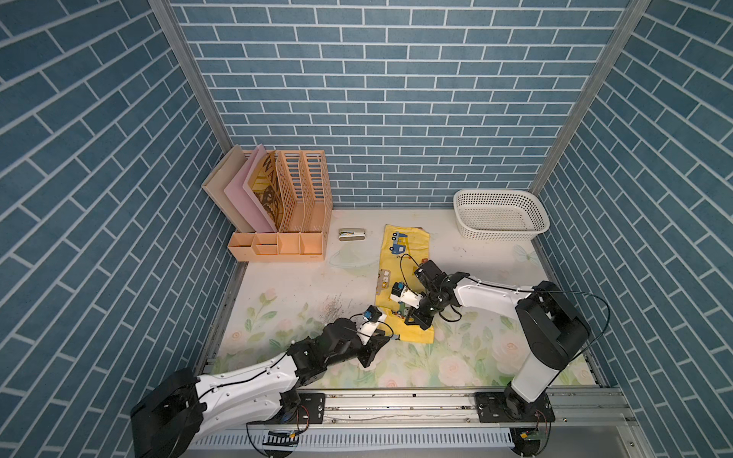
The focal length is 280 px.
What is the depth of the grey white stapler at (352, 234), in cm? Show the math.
True size: about 11.3 cm
Opposite edges: (337, 234), (366, 234)
Apparent size = 366 - 337 = 29 px
Depth = focal length * true size / apparent size = 280 * 11.3 / 29 = 109.1 cm
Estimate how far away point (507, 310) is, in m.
0.54
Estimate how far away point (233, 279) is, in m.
1.06
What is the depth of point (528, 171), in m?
1.14
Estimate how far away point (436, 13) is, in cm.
73.0
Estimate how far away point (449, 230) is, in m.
1.16
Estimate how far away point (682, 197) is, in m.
0.62
